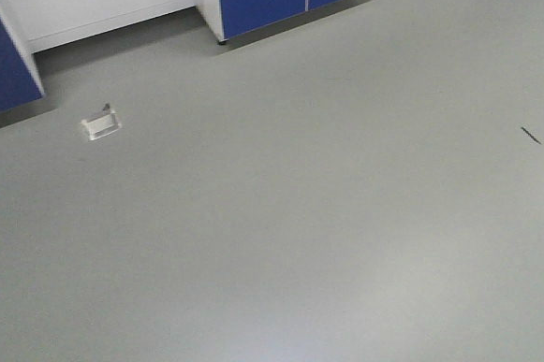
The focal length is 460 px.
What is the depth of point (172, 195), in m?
1.504
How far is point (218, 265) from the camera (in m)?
1.350
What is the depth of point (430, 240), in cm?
140.5
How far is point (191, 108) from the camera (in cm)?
174.2
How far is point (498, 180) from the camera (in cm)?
154.9
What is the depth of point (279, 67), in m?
1.891
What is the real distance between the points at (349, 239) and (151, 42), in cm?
124.6
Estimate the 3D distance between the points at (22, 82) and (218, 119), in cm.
67.1
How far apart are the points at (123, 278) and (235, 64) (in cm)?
95.7
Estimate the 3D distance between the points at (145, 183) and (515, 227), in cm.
118.5
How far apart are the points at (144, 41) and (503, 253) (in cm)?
164.3
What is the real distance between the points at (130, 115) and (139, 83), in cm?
16.8
